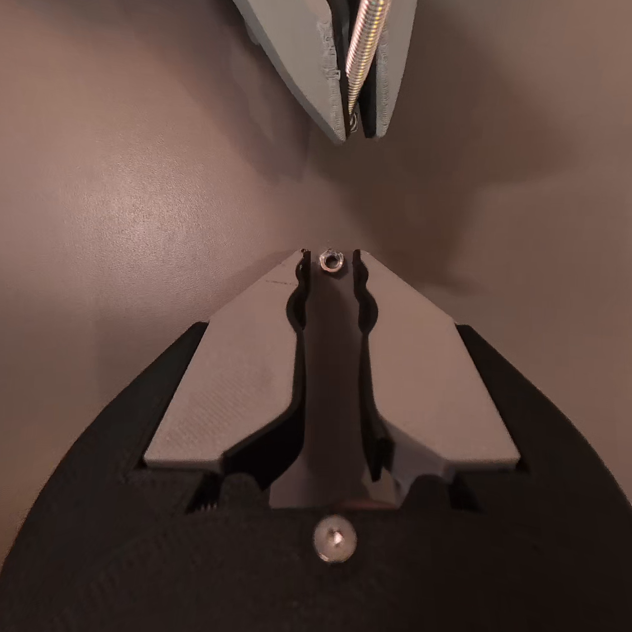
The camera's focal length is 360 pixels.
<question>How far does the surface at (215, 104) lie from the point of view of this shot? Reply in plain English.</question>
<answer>It's about 16.8 cm away.</answer>
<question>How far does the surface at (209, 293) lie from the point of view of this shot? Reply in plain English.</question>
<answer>It's about 15.8 cm away.</answer>
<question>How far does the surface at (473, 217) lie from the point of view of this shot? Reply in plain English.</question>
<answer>It's about 16.1 cm away.</answer>
